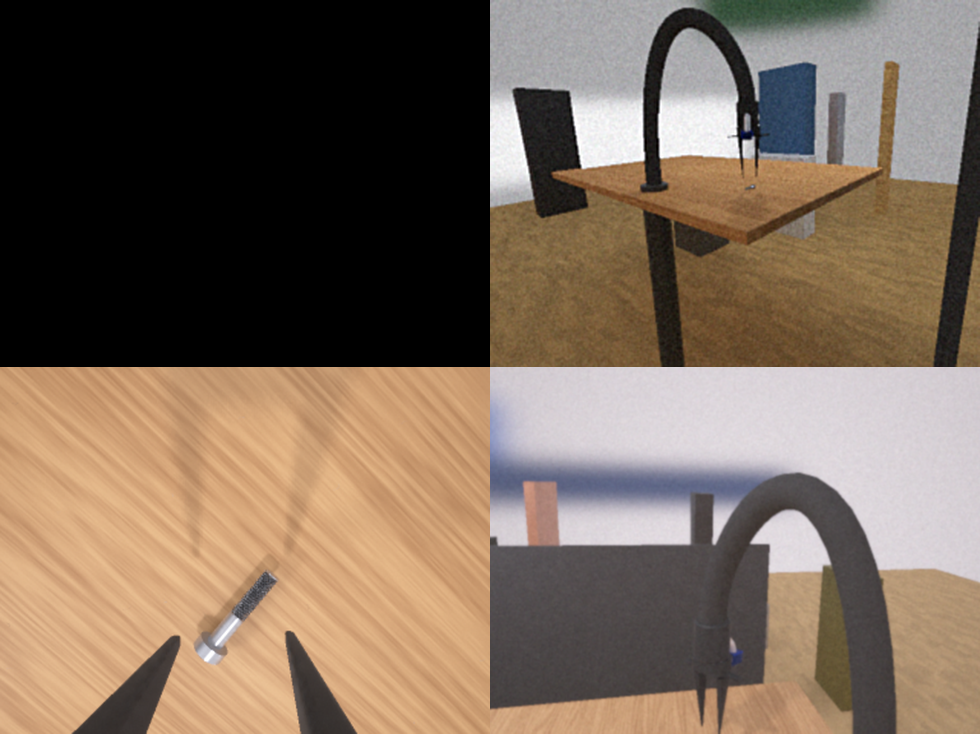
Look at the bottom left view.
up or down in the picture so the gripper points at the bolt at (216, 641) down
What's the distance to the bolt at (216, 641) from the camera position? around 6.0 inches
Sideways, where's the bolt at (216, 641) compared to the fingertips? left by 0.4 inches
